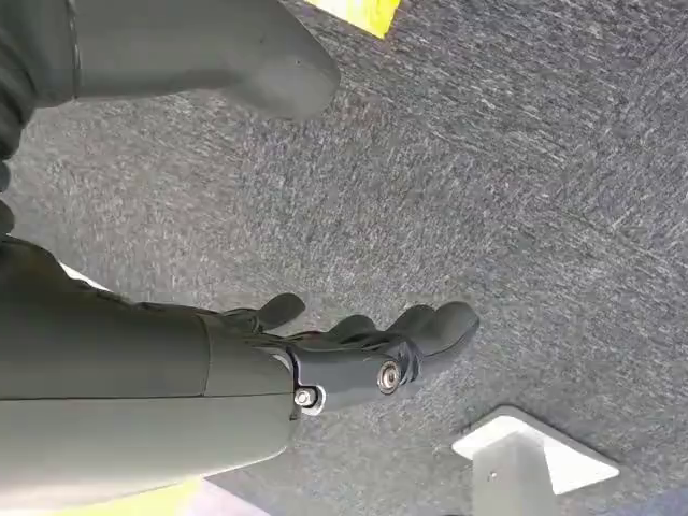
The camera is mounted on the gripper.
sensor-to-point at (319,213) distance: 932 mm
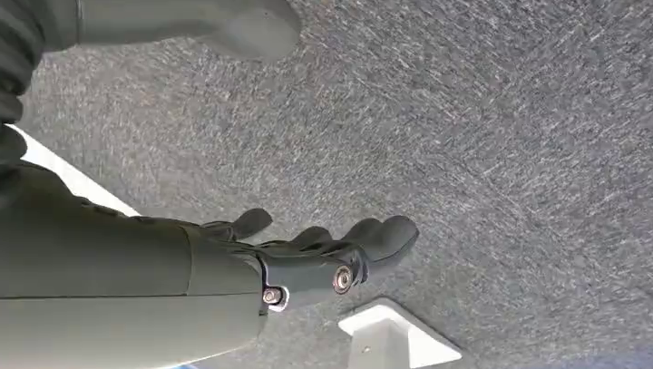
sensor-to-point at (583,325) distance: 969 mm
